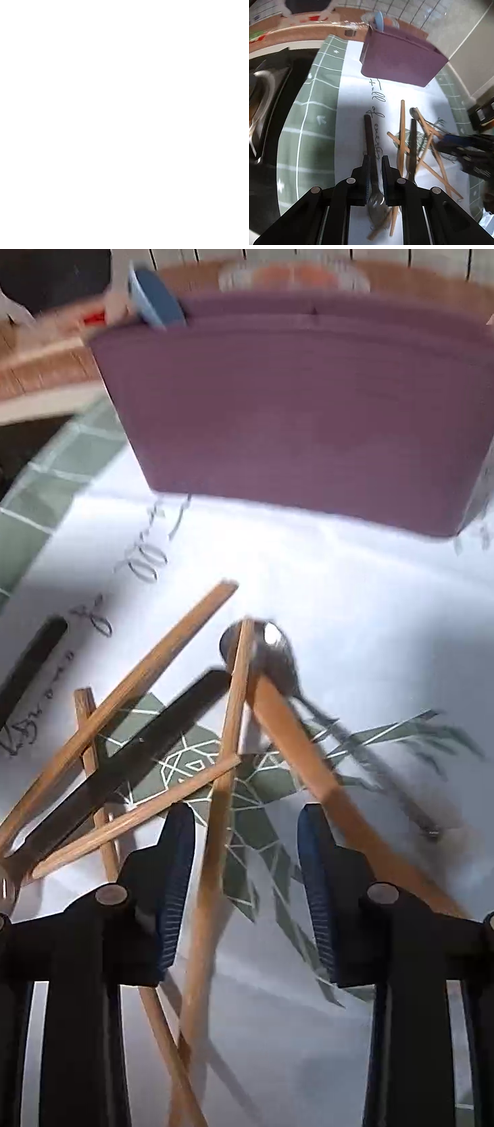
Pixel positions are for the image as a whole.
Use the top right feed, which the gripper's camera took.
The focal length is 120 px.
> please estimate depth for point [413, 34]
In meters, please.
0.209 meters.
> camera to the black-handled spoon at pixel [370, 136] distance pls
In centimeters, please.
17.3 centimeters.
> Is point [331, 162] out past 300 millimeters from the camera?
No.
